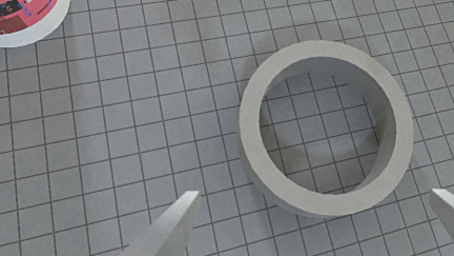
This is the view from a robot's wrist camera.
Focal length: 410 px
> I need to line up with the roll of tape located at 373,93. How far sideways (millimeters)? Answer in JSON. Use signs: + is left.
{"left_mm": -42}
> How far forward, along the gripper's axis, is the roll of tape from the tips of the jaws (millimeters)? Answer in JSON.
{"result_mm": 102}
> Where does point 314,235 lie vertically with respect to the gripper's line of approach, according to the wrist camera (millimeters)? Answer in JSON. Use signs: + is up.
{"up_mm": -52}
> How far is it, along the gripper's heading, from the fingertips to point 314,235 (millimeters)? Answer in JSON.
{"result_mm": 70}
